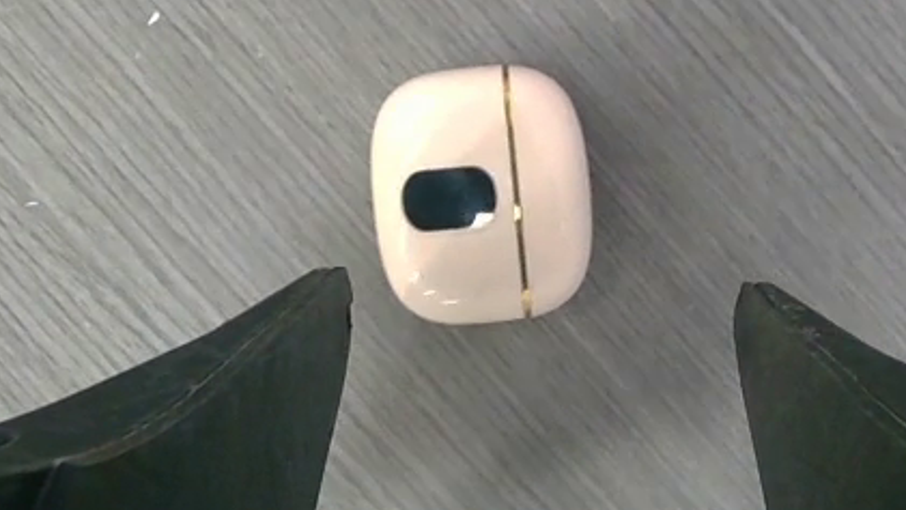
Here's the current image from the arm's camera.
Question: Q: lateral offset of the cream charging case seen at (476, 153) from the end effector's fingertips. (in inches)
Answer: The lateral move that lines the hand up with the cream charging case seen at (476, 153) is 0.5 in left.

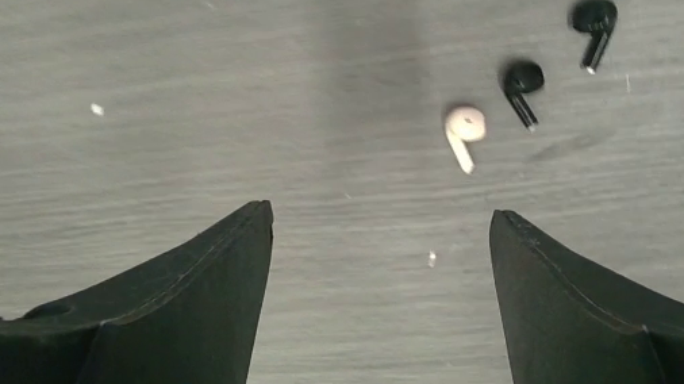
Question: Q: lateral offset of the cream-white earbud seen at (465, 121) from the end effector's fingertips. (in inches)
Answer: The lateral move that lines the hand up with the cream-white earbud seen at (465, 121) is 1.5 in right.

